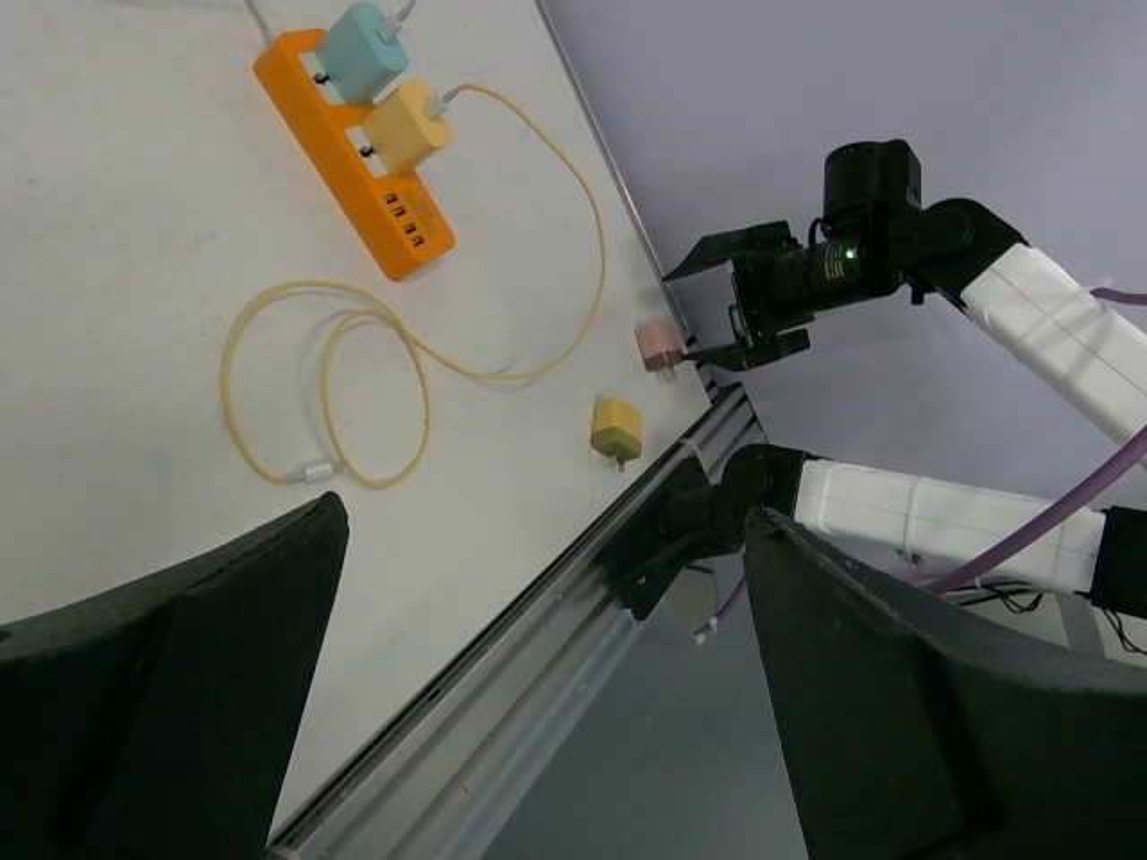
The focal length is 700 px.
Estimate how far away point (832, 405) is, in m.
0.829
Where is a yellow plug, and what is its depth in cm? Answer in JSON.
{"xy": [411, 124], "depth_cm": 43.3}
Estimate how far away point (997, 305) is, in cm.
47.5
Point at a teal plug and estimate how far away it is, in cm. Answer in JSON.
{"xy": [366, 43], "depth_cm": 41.7}
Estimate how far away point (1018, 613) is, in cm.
77.0
